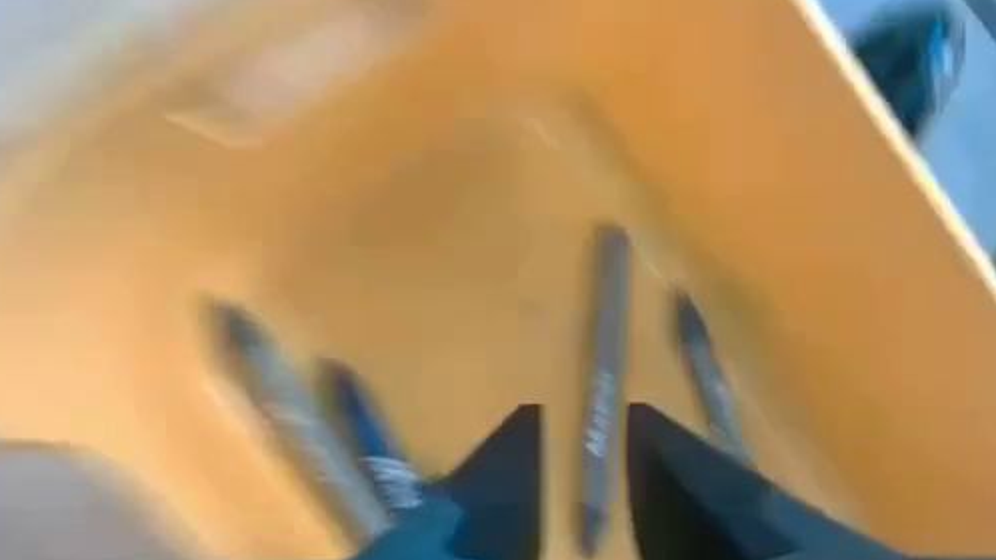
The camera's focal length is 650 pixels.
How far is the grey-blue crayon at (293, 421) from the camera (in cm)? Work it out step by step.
True span ≈ 1.2 cm
Endpoints: (278, 432), (319, 404)
Span in pixels = √((319 − 278)² + (432 − 404)²) = 50 px
Distance = focal length × true span ÷ span in pixels = 650 × 1.2 ÷ 50 = 15.6 cm
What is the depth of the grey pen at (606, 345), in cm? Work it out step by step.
True span ≈ 9.3 cm
Endpoints: (592, 555), (615, 226)
Span in pixels = √((615 − 592)² + (555 − 226)²) = 330 px
Distance = focal length × true span ÷ span in pixels = 650 × 9.3 ÷ 330 = 18.3 cm
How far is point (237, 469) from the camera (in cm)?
15.8
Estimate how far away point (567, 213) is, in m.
0.185
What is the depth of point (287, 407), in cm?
16.3
